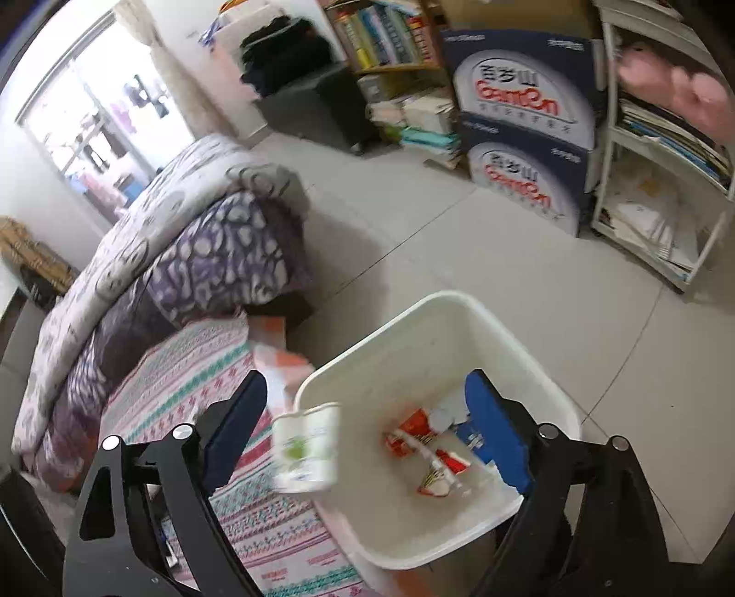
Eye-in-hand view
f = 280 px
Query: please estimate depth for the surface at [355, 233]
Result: 32 inches
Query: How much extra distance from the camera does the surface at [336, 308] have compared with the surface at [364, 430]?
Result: 11 inches
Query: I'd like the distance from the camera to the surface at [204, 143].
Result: 41 inches
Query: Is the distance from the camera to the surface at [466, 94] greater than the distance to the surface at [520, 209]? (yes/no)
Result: no
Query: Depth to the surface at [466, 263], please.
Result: 25 inches
